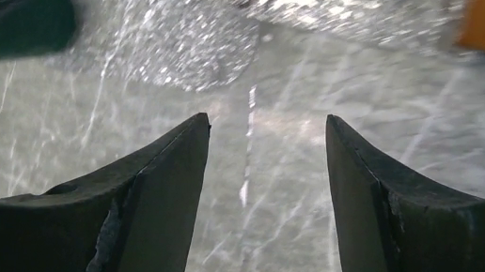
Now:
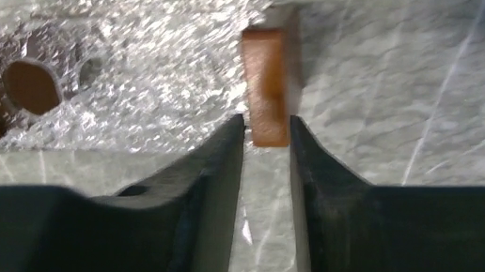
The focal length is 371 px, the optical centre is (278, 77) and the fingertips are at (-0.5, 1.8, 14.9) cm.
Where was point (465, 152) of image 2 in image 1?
[457, 157]
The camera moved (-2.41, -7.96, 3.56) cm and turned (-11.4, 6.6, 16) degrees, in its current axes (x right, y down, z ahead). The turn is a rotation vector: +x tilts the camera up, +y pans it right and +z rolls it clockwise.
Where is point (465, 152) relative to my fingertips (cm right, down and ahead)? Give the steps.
Same point in image 1: (457, 157)
Lens distortion: small
With the camera's turn undone = (457, 157) rotated by (11.4, -6.6, -16) degrees = (410, 37)
Parallax in y = 37 - 152 = -115 px
Pixels from centre = 37 - 77 = -40 px
Depth = (focal length × move down - pixels from centre × move ahead) / parallax = (371 × (-7.96) - (-40) × 3.56) / (-115) = (-2953.16 - (-142.4)) / (-115) = -2810.76 / (-115) = 24.4 cm
Right of the camera = (x - centre x) × depth / focal length = (465 - 278) × 24.4 / 371 = 12.3 cm
Down from the camera = (y - centre y) × depth / focal length = (152 - 77) × 24.4 / 371 = 4.9 cm
Offset = (right, down, depth) - fingertips = (12.3, 4.9, 24.4) - (-0.5, 1.8, 14.9) = (12.8, 3.1, 9.5) cm
Between the fingers? no
